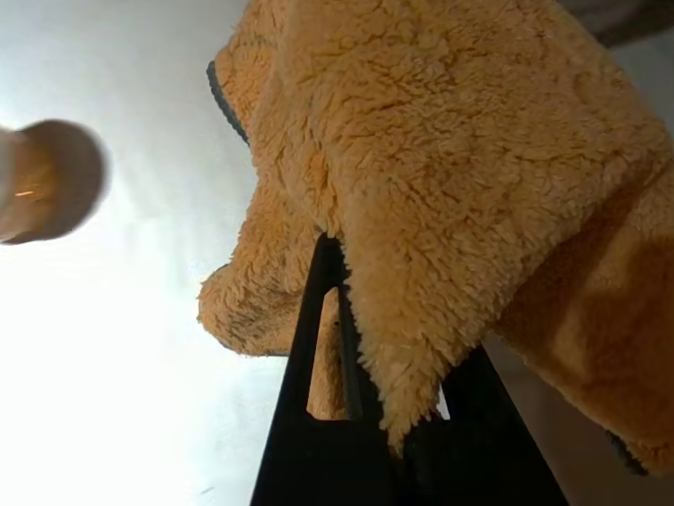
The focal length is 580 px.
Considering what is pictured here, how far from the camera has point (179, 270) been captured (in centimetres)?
31.0

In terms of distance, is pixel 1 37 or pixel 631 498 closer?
pixel 631 498

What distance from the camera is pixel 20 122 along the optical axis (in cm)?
34.2

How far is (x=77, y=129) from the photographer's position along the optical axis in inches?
13.16

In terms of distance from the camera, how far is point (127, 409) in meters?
0.305

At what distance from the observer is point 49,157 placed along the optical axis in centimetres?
33.6

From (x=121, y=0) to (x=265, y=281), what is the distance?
0.877ft

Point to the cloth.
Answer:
[454, 160]

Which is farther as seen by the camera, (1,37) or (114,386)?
(1,37)

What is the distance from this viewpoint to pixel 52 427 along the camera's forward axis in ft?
1.023

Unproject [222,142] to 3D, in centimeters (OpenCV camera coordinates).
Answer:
(-6.2, -6.0, 31.5)

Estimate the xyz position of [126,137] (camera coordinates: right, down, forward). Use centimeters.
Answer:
(-11.9, -6.5, 32.7)

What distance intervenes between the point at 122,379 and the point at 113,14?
8.30 inches

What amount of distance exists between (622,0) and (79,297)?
0.301m

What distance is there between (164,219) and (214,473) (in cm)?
13.7

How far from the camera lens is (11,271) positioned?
1.083 ft

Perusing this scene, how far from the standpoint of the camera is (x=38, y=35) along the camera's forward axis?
13.71 inches
